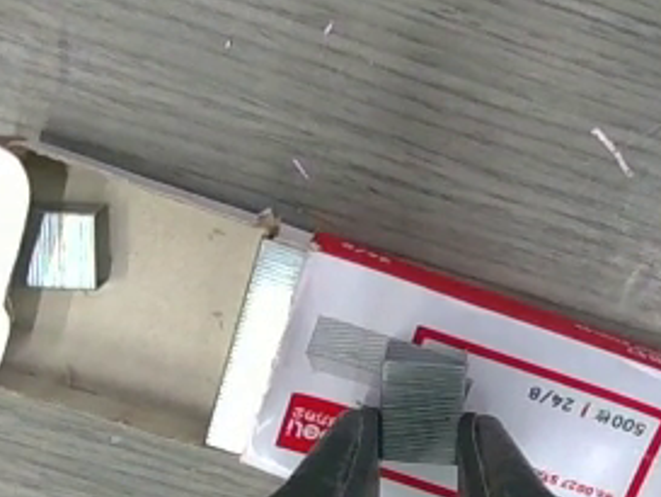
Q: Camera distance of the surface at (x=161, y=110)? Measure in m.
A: 0.153
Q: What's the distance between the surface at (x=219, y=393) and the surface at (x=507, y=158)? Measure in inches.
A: 2.3
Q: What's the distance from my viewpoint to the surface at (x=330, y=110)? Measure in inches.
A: 5.9
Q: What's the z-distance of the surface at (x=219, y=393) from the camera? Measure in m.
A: 0.154
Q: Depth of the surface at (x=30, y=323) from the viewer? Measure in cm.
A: 16.2
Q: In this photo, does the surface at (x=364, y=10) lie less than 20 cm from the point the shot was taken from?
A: Yep.
